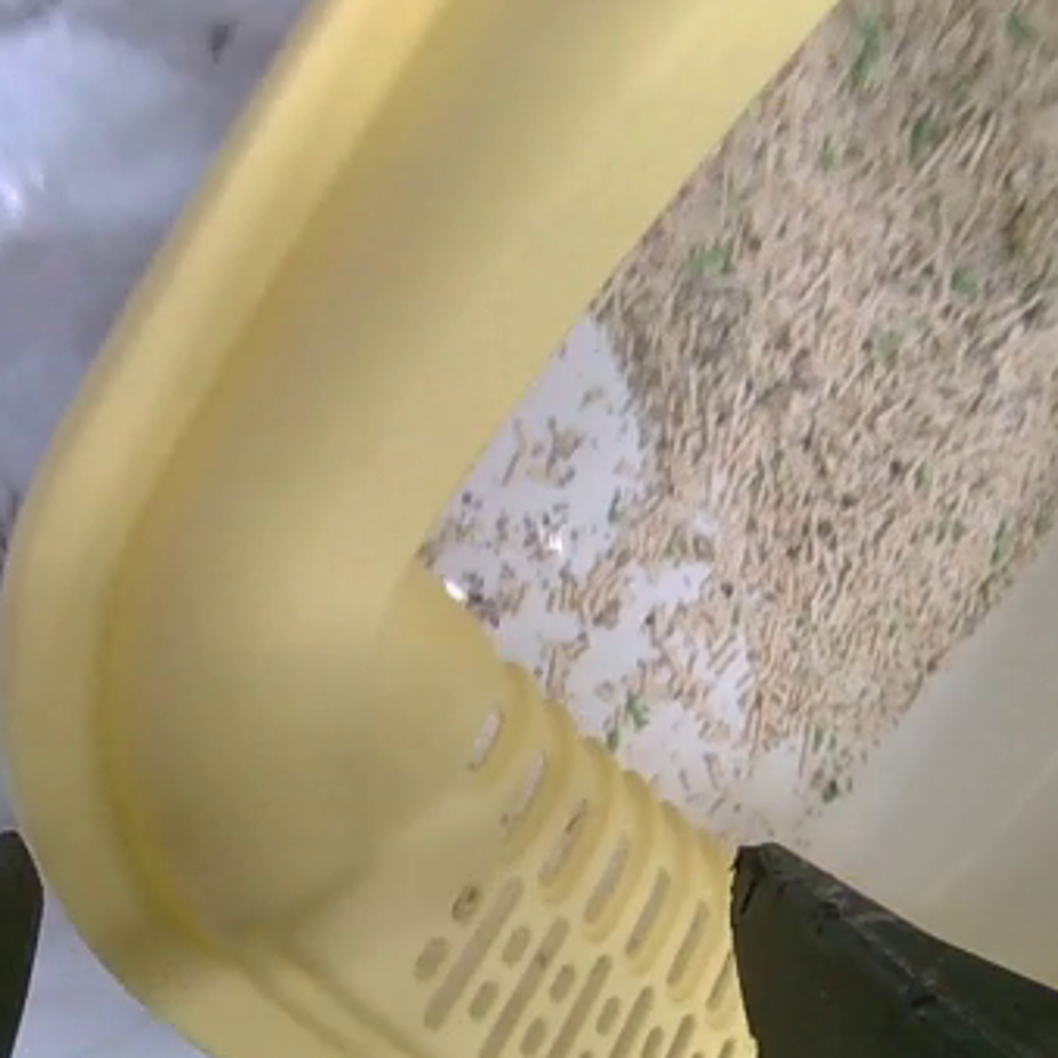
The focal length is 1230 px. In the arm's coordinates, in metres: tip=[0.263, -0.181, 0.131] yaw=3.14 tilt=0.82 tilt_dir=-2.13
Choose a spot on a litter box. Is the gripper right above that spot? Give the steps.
Litter box: pixel (323, 825)
Where the gripper would land: (341, 844)
Offset right in the image ~ -0.003 m
Offset up in the image ~ 0.003 m
Image right, in the arm's axes = (cos(yaw), sin(yaw)) = (cos(3.14), sin(3.14)) = (-1.000, 0.002)
Image up, in the arm's axes = (-sin(yaw), cos(yaw)) = (-0.002, -1.000)
Move = offset right * image right + offset up * image up = -0.003 * (-1.000, 0.002) + 0.003 * (-0.002, -1.000) = (0.003, -0.003) m
New position = tip + move = (0.263, -0.181) + (0.003, -0.003) = (0.266, -0.184) m
Length of the move = sqrt(0.003**2 + (-0.003)**2) = 0.004 m
Lined up (within 0.02 m)? 0.004 < 0.02, so yes
